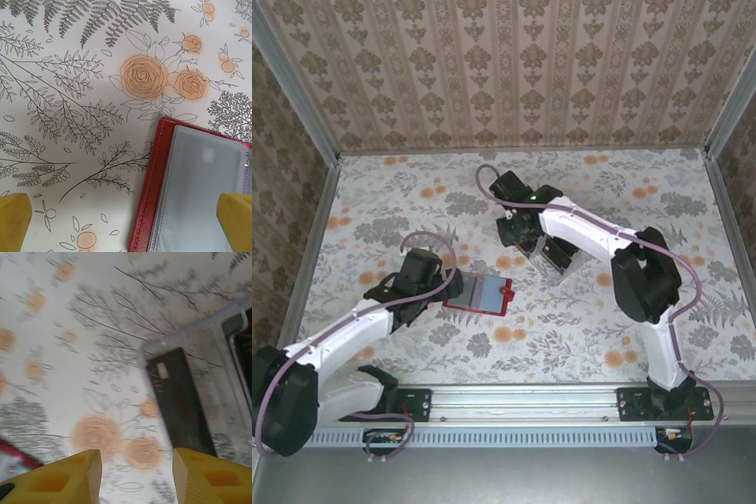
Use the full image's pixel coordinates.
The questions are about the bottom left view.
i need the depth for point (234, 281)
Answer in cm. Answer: about 16.6 centimetres
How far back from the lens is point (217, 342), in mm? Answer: about 169 millimetres
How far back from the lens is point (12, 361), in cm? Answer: about 18.5 centimetres
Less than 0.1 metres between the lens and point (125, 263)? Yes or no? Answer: no
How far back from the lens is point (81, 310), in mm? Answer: about 178 millimetres
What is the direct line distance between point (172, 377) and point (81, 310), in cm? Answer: about 9.5 centimetres
